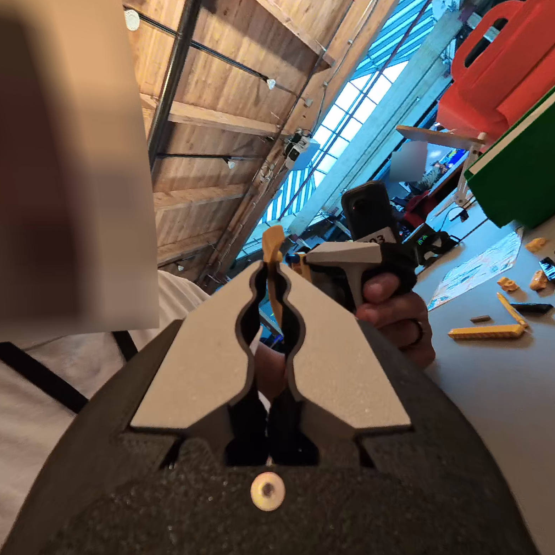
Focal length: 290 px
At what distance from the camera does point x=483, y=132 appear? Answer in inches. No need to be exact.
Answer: 32
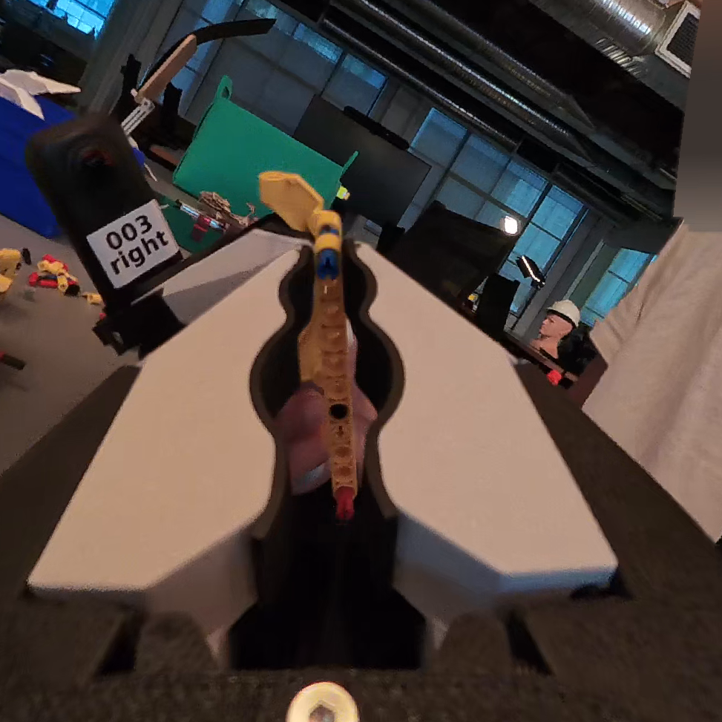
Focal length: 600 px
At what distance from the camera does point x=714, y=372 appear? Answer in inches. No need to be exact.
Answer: 12
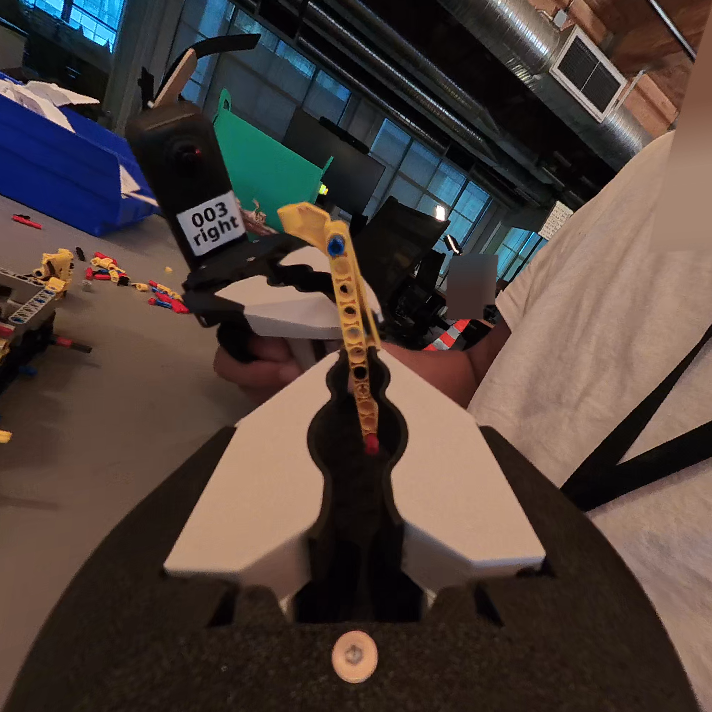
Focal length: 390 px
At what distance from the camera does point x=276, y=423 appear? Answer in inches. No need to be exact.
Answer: 4
